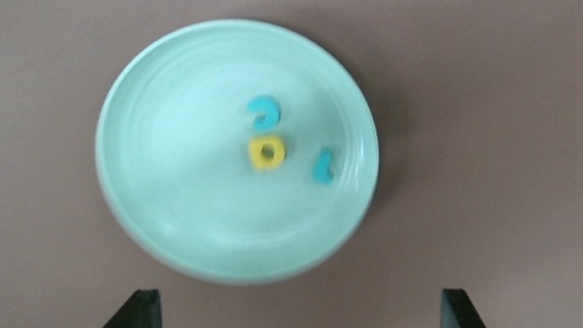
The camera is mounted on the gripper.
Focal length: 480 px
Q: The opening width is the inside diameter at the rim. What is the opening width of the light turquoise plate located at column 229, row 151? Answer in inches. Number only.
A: 7
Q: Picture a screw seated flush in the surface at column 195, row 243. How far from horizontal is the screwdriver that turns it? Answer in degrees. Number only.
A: 63
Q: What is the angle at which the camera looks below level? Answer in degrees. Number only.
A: 68
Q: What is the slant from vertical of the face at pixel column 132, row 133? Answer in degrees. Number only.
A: 65
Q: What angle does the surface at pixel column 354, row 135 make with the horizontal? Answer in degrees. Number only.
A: 29
